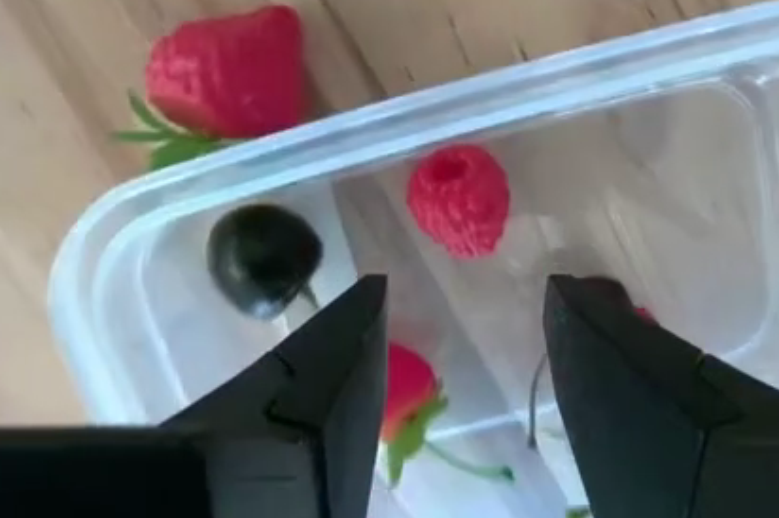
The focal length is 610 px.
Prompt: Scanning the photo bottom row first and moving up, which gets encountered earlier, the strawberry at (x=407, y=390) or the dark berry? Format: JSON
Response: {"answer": "the strawberry"}

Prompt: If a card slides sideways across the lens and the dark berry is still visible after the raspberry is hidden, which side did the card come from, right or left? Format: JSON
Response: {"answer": "right"}

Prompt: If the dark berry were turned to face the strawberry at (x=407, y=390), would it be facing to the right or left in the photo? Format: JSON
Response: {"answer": "right"}

